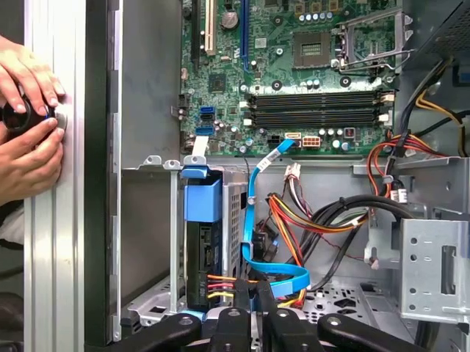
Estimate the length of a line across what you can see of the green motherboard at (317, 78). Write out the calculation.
True size: about 24.1 cm
Endpoints: (181, 78), (393, 78)
Apparent size = 393 - 181 = 212 px
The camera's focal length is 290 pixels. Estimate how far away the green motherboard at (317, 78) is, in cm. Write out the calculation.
Depth = focal length * true size / apparent size = 290 * 24.1 / 212 = 33.0 cm
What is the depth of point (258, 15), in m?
0.341
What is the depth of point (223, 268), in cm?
21.8
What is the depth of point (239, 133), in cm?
34.6
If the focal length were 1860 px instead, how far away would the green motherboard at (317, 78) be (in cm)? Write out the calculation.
Depth = focal length * true size / apparent size = 1860 * 24.1 / 212 = 211.4 cm
